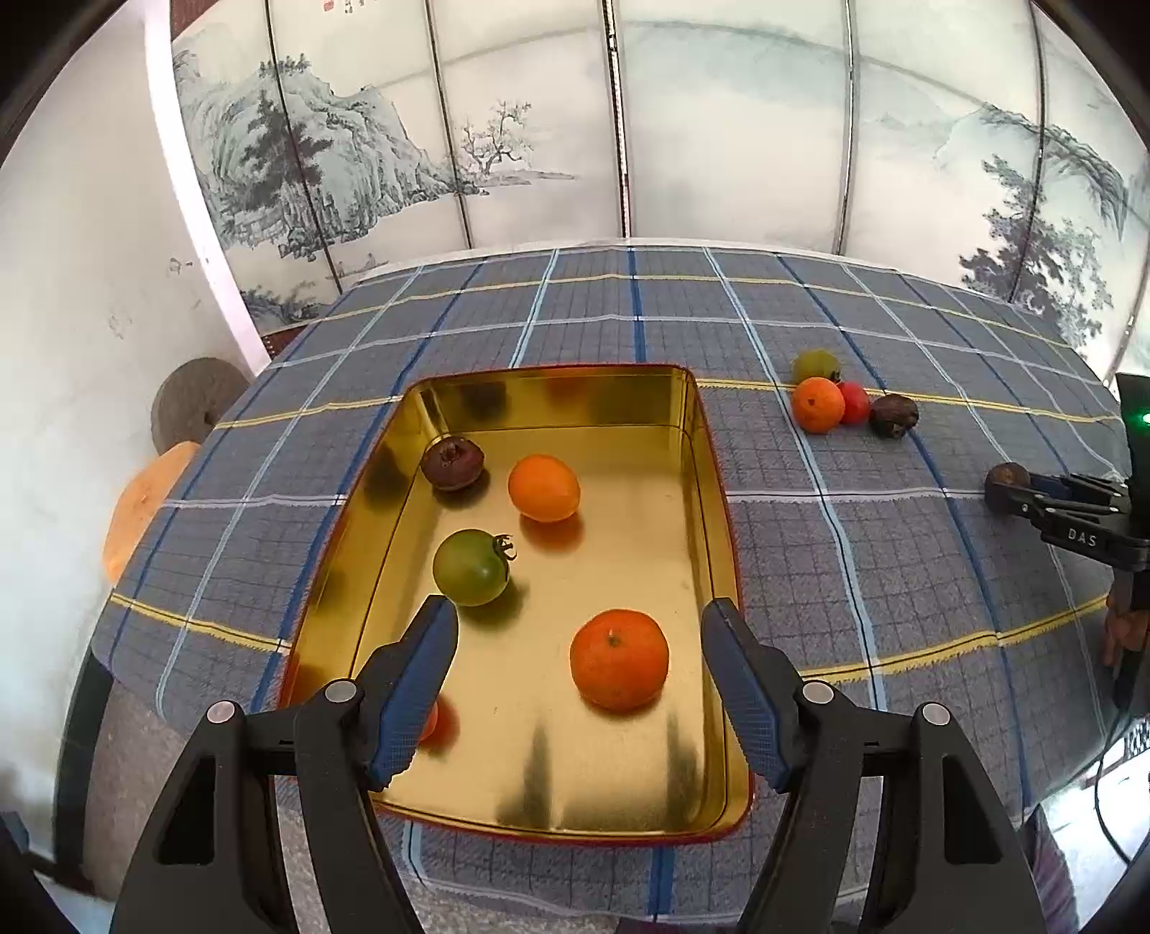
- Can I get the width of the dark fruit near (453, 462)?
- approximately 3.5 centimetres
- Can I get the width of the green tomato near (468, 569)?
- approximately 3.5 centimetres
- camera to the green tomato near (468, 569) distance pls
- approximately 19.0 centimetres
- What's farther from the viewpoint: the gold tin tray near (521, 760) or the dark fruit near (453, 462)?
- the dark fruit
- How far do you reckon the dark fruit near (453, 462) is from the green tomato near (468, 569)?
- approximately 8.2 centimetres
